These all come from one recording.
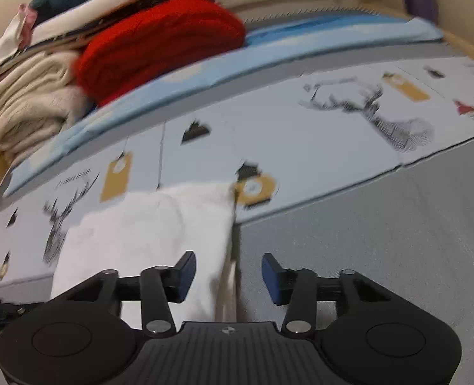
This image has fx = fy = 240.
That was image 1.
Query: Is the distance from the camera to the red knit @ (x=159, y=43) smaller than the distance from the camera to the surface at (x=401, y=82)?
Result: no
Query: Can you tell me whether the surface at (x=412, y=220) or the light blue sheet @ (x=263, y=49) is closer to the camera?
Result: surface at (x=412, y=220)
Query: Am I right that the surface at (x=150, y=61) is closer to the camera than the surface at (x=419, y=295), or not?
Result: no
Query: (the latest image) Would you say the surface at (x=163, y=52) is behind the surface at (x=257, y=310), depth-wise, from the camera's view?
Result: yes
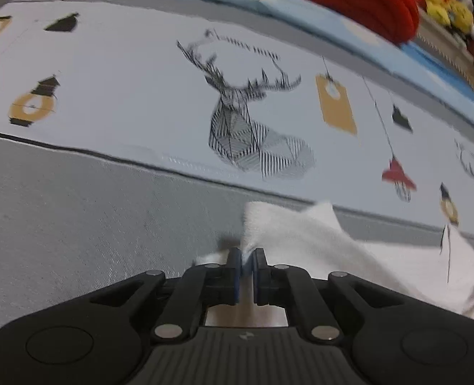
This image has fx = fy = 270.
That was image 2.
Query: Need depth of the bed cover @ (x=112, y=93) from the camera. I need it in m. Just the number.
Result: 0.255
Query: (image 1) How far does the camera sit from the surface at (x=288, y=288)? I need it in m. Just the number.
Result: 0.088
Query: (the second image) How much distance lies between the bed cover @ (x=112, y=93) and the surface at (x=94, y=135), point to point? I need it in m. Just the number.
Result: 0.060
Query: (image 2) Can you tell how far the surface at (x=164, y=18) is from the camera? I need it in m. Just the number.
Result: 0.353
